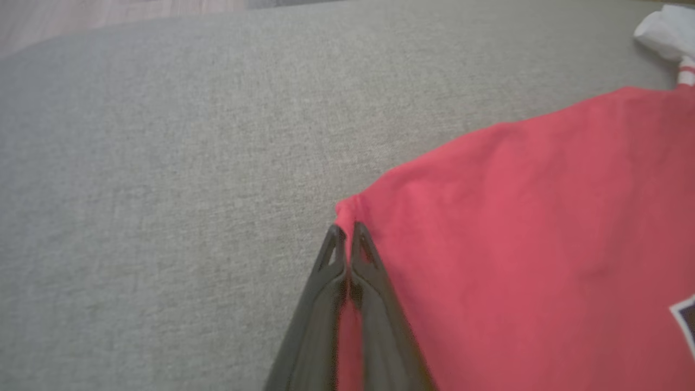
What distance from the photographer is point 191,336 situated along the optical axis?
93 millimetres

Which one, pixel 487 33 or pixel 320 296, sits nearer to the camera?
pixel 320 296

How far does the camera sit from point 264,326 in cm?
9.5

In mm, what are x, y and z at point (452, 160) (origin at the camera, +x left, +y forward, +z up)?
(-49, 122, 21)

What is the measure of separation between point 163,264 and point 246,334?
0.044 metres

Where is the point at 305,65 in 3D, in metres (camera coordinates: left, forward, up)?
(0.024, 0.155, 0.083)

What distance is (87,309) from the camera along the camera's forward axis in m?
0.096

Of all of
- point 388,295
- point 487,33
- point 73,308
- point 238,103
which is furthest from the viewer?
point 487,33

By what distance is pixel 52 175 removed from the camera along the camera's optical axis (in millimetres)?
121

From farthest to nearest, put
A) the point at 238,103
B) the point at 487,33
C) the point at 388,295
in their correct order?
the point at 487,33
the point at 238,103
the point at 388,295

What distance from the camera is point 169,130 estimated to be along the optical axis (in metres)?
0.132

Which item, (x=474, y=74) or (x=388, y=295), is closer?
(x=388, y=295)

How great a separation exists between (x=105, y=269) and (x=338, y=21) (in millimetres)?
195

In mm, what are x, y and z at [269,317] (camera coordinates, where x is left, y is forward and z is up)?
(28, 96, -41)

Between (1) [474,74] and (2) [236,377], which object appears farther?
(1) [474,74]

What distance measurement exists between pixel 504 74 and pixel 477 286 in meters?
0.130

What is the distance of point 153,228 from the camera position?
11.0 centimetres

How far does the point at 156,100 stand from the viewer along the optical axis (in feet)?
0.465

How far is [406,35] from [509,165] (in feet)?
0.370

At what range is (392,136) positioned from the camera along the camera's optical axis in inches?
5.15

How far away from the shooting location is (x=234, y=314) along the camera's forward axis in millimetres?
96

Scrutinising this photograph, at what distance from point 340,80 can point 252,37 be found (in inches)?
2.91

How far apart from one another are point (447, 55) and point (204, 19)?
0.555 feet
